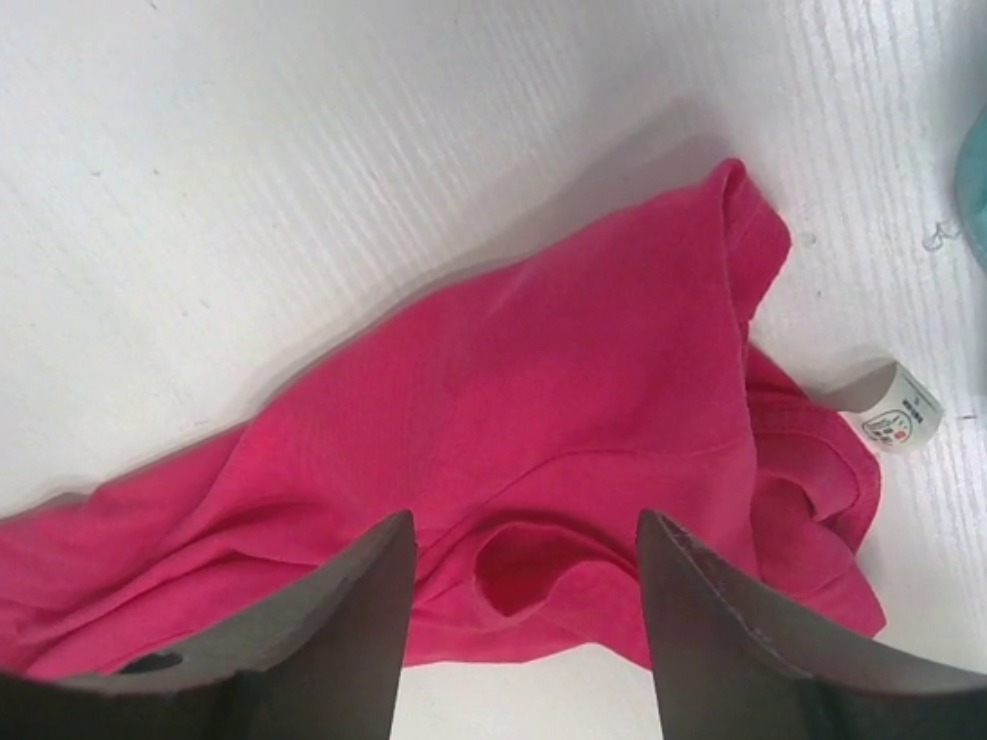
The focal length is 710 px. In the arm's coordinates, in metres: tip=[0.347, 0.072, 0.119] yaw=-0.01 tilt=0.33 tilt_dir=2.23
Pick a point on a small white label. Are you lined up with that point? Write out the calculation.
Small white label: at (894, 412)
Going straight down, the gripper lands at: (576, 366)
Gap right in the image ≈ 0.098 m
Gap up in the image ≈ -0.020 m
Image right, in the arm's axes = (cos(yaw), sin(yaw)) = (cos(-0.01), sin(-0.01)) = (1.000, -0.010)
Image up, in the arm's axes = (-sin(yaw), cos(yaw)) = (0.010, 1.000)
Move = gap right × image right + gap up × image up = 0.098 × (1.000, -0.010) + (-0.020) × (0.010, 1.000) = (0.098, -0.021) m
Target = tip + move = (0.347, 0.072) + (0.098, -0.021) = (0.445, 0.051) m
Length of the move = √(0.098² + (-0.021)²) = 0.100 m
Lined up (within 0.02 m)? 0.100 ≥ 0.02, so no
